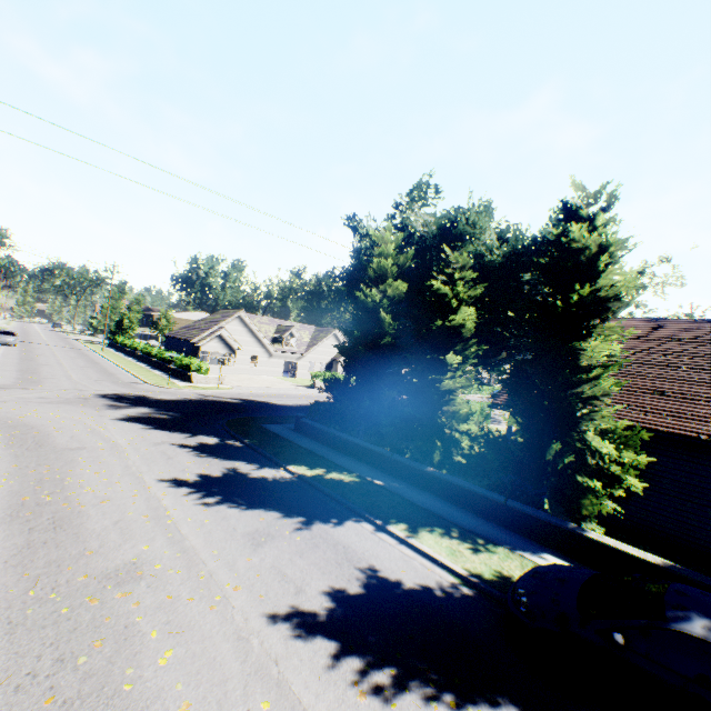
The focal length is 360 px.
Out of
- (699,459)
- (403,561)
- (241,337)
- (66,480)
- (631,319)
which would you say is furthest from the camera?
(241,337)

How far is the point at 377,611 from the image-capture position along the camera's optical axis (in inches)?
252

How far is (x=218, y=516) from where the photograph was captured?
8.97 meters

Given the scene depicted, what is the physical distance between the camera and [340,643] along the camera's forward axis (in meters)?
5.58

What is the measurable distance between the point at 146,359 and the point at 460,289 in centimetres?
3985

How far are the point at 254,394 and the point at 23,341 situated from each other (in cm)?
4020

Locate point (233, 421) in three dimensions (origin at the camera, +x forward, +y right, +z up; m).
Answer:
(18.67, -6.39, -3.47)

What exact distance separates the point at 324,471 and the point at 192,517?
203 inches

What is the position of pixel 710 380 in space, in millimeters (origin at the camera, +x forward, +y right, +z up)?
(11992, 11973, -843)

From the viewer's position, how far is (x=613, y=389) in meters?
9.80

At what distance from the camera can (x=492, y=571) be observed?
8.01 meters

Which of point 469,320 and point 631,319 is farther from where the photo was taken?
point 631,319

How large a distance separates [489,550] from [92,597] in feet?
27.3

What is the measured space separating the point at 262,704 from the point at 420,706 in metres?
2.07

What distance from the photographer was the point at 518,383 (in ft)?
37.7

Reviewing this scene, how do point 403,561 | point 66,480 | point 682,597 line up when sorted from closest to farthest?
point 682,597 < point 403,561 < point 66,480

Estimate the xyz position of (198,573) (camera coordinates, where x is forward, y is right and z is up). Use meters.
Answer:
(6.73, -2.98, -4.13)

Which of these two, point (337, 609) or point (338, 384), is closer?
point (337, 609)

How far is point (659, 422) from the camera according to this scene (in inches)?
447

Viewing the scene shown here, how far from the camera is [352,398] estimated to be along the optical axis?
1650cm

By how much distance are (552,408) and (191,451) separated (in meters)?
12.5

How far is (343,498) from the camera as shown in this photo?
10.9 m

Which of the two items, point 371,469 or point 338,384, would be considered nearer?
point 371,469
